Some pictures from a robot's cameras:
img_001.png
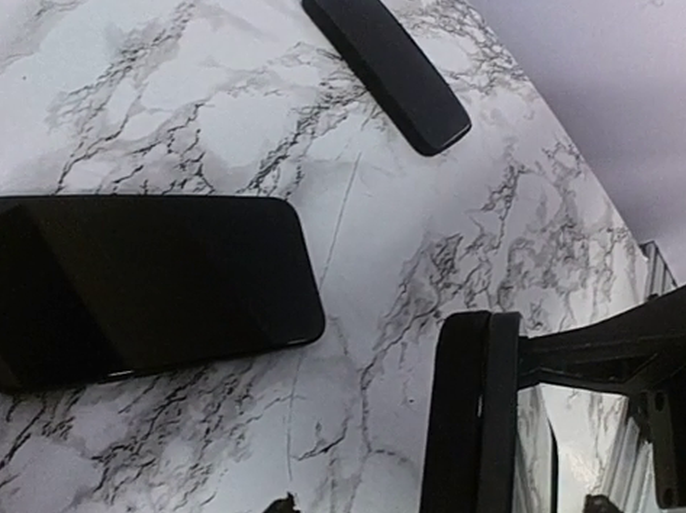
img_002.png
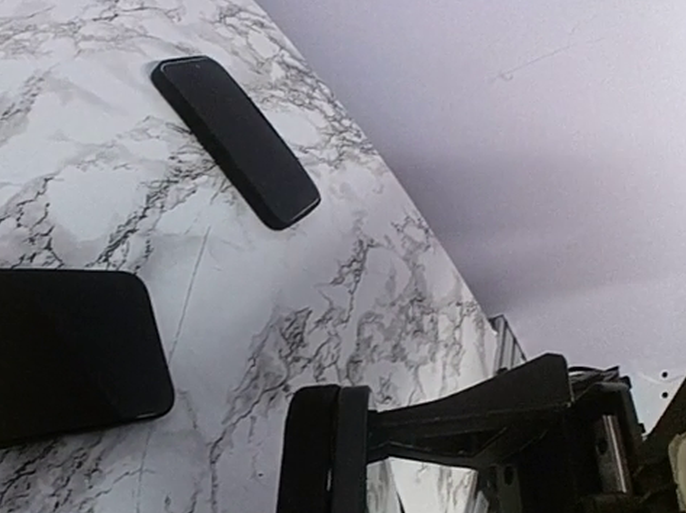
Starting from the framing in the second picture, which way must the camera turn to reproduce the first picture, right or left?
left
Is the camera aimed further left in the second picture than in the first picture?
no
